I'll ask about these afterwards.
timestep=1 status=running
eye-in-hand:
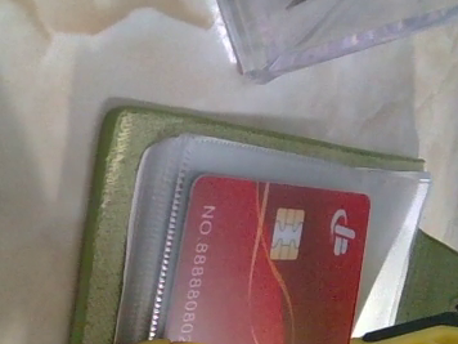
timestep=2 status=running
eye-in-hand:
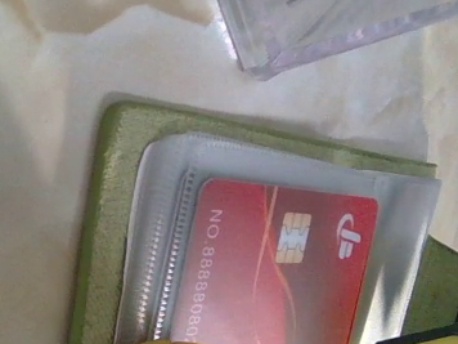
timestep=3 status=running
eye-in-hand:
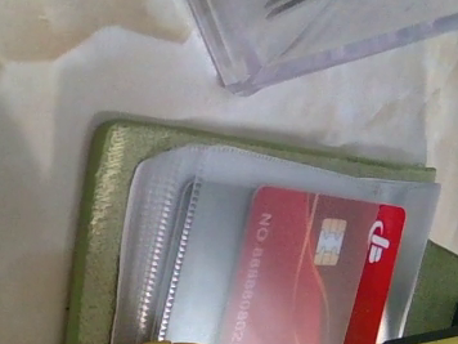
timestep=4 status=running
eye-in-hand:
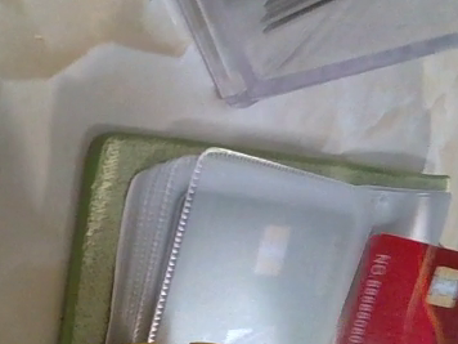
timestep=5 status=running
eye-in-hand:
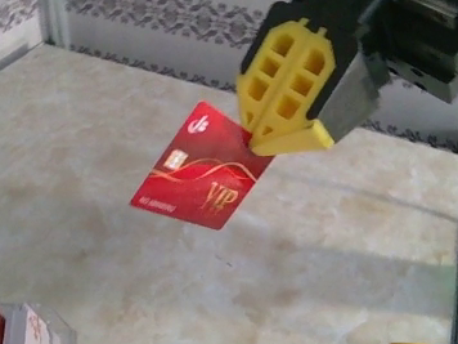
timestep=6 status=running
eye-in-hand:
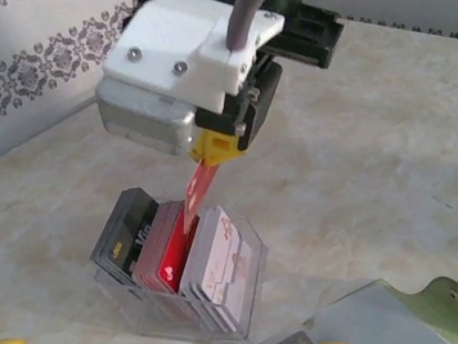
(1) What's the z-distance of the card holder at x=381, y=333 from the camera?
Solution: 14.9 in
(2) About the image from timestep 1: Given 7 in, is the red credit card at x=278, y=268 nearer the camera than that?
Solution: Yes
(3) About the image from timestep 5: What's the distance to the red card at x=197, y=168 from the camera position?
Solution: 9.0 in
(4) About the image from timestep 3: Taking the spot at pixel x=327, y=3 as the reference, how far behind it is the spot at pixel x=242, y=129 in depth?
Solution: 1.2 in
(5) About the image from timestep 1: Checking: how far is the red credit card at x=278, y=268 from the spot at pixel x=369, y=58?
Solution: 3.0 in
